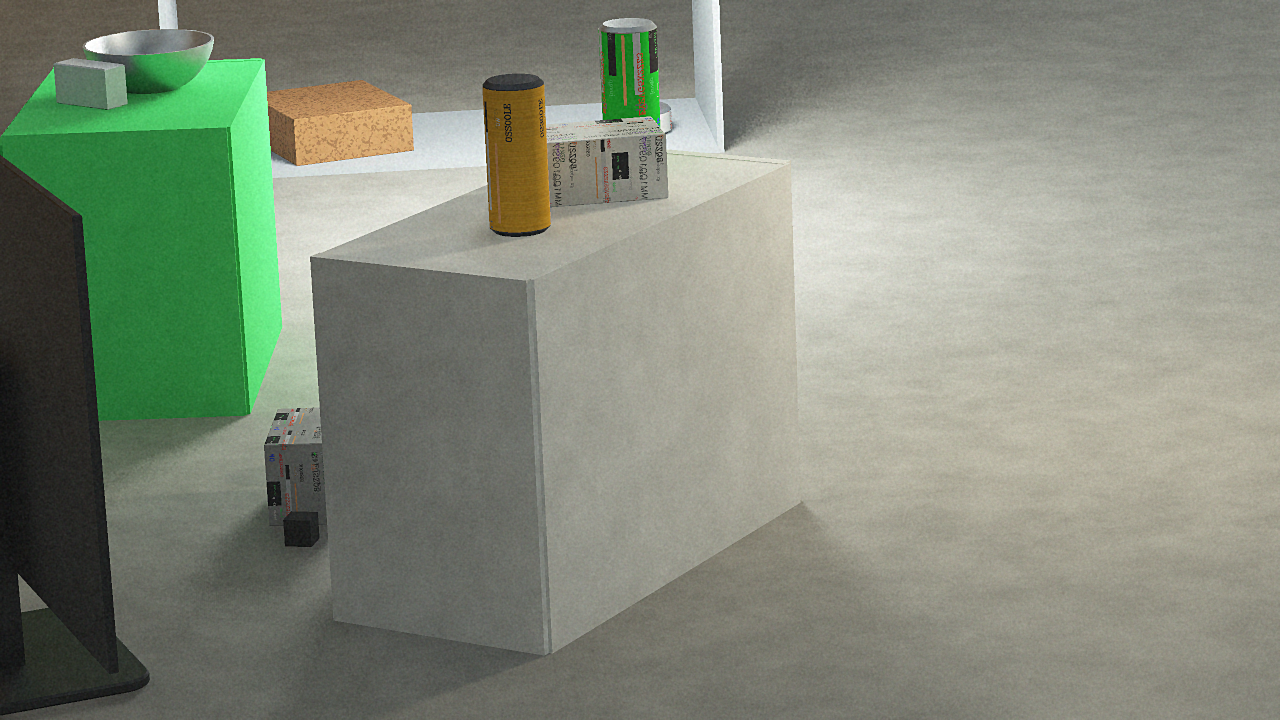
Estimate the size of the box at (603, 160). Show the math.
Physical size ≈ 10.6 cm
Opposite edges: (548, 165), (666, 156)
Size in the image = √((666 - 548)² + (165 - 156)²) = 118 px
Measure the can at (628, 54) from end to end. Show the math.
Physical size ≈ 9.0 cm
Opposite edges: (627, 18), (631, 117)
Size in the image = √((631 - 627)² + (117 - 18)²) = 99 px
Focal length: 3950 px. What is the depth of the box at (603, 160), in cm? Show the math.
Depth = focal length × physical size / size in the image = 3950 × 10.6 / 118 = 354.8 cm
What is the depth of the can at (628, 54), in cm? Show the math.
Depth = focal length × physical size / size in the image = 3950 × 9.0 / 99 = 359.1 cm
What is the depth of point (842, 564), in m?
3.545
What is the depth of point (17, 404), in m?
3.240
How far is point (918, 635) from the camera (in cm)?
335.8
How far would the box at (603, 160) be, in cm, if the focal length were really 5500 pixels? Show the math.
Depth = focal length × physical size / size in the image = 5500 × 10.6 / 118 = 494.1 cm
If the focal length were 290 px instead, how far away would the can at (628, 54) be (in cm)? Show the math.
Depth = focal length × physical size / size in the image = 290 × 9.0 / 99 = 26.4 cm
